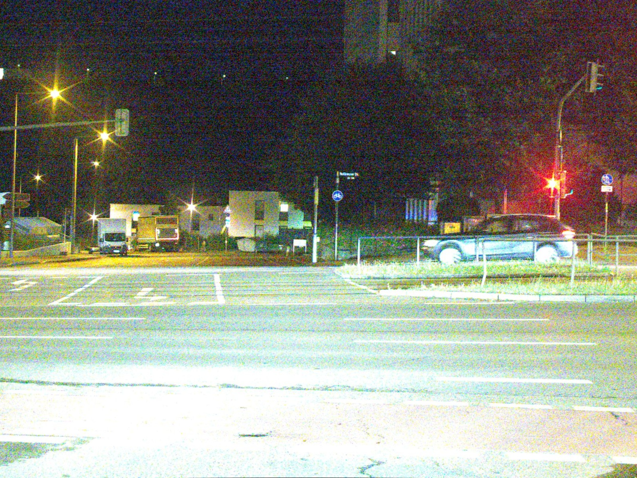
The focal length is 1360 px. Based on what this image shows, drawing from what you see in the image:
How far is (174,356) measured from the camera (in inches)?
597

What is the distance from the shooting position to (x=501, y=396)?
12509mm

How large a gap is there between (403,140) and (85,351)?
4314 centimetres

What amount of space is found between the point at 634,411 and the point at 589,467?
282 centimetres

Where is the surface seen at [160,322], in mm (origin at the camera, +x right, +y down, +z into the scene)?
(-2297, 1210, 19827)

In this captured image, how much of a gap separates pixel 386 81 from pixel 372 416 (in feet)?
160

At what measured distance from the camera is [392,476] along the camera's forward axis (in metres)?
8.40

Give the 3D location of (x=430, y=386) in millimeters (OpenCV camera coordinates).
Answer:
(1078, 1402, 13122)

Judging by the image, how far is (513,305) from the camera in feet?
75.2

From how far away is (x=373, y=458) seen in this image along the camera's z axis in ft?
29.6

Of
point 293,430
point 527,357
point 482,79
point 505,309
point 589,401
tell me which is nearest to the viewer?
point 293,430

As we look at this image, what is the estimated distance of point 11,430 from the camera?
32.1 ft

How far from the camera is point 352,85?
194 ft

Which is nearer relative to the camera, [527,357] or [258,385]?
[258,385]

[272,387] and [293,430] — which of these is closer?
[293,430]

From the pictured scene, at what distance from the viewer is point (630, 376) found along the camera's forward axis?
14.1 m

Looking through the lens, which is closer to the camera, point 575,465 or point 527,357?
point 575,465

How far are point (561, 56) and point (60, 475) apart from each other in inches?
1793

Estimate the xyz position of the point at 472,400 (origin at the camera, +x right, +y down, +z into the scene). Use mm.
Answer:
(1365, 1423, 12101)

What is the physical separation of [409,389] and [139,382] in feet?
8.35

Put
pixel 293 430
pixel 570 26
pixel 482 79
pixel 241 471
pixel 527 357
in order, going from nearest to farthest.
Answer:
pixel 241 471 < pixel 293 430 < pixel 527 357 < pixel 482 79 < pixel 570 26

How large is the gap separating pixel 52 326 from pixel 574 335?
718cm

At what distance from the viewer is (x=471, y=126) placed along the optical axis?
51844mm
